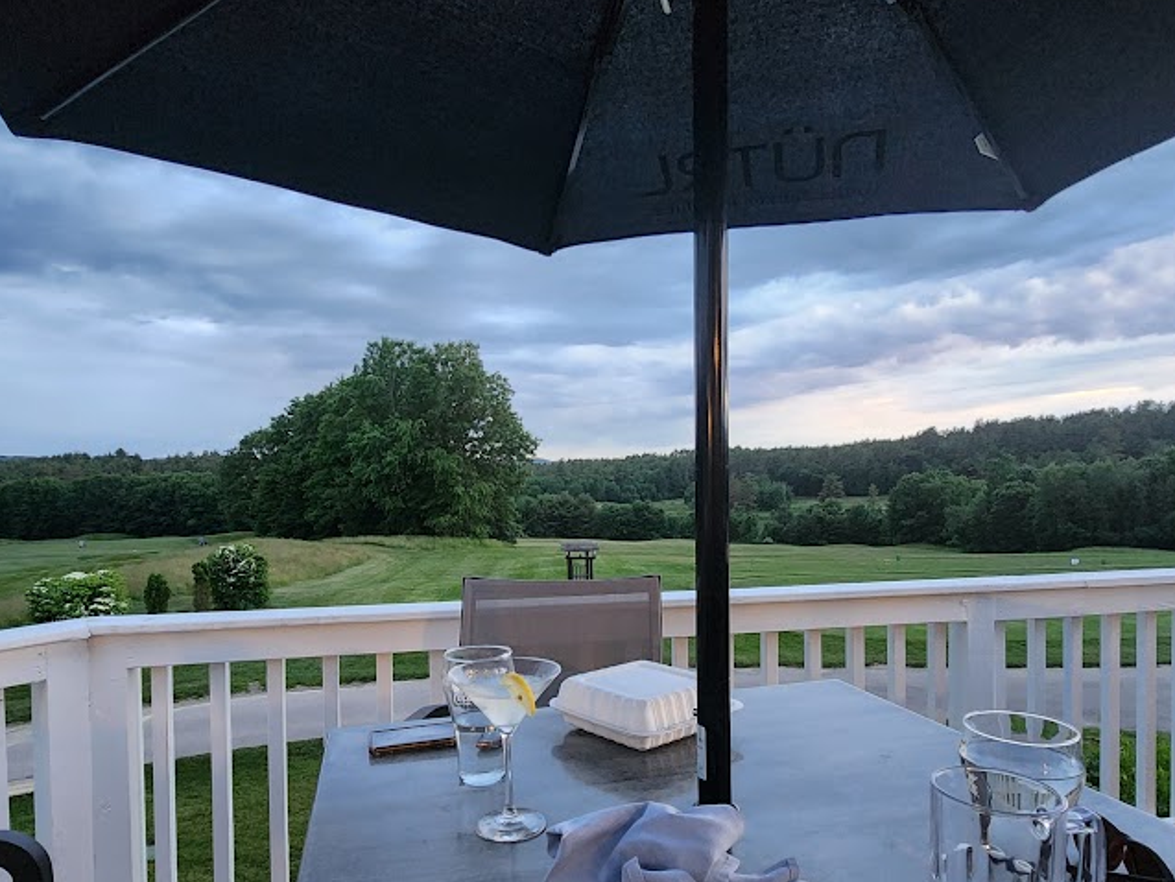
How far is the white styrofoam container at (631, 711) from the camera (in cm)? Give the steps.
Edge pixels: (549, 706), (696, 706)
True size ≈ 26.7 cm
Size in pixels = 696 − 549 = 147 px
Focal length ≈ 800 px
Distance from the camera = focal length × true size ÷ size in pixels = 800 × 26.7 ÷ 147 = 145.3 cm
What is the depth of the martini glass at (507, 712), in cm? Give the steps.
Edge pixels: (502, 659), (531, 840)
True size ≈ 25.4 cm
Size in pixels = √((531 − 502)² + (840 − 659)²) = 183 px
Distance from the camera = focal length × true size ÷ size in pixels = 800 × 25.4 ÷ 183 = 111.0 cm
